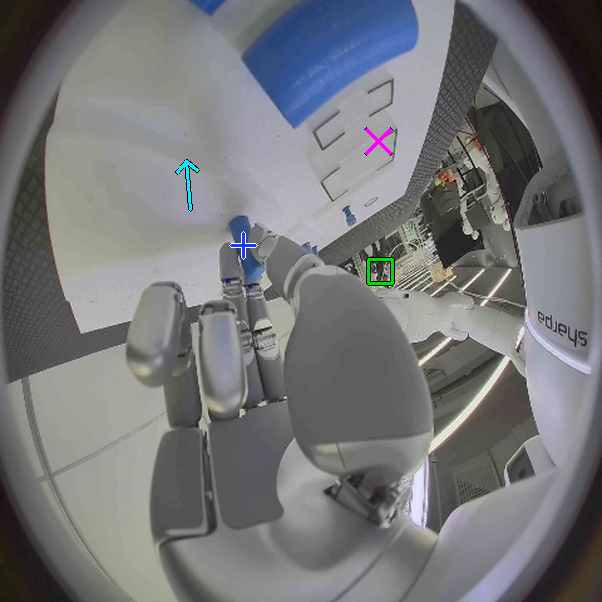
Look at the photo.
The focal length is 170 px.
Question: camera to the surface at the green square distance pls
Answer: I'd say 76.3 cm.

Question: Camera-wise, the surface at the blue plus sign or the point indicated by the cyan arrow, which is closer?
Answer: The point indicated by the cyan arrow.

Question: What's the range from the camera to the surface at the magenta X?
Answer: Its depth is about 9.6 cm.

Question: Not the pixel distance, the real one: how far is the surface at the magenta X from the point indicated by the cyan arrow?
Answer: approx 12.8 cm

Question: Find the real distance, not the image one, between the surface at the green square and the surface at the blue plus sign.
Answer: Around 79.2 cm, point to point.

